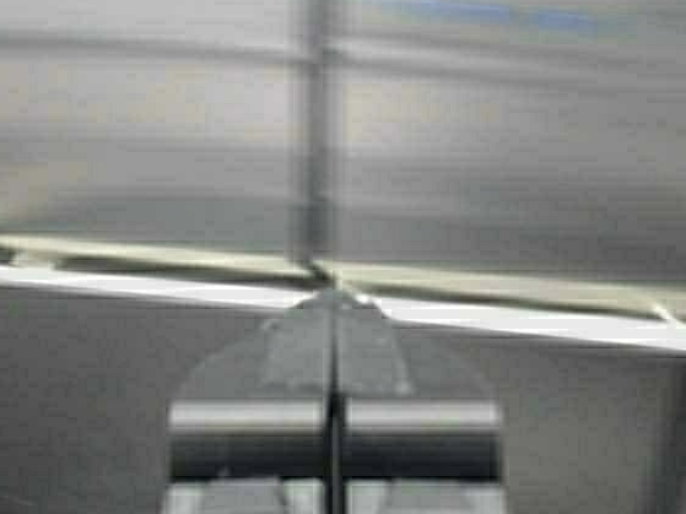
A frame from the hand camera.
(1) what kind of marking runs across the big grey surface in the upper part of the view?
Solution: blurry horizontal streaks
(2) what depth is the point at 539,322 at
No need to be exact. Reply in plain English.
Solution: I'd estimate 96 cm.
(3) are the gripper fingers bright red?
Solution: no, they're grey and black
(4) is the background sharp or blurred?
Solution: blurred
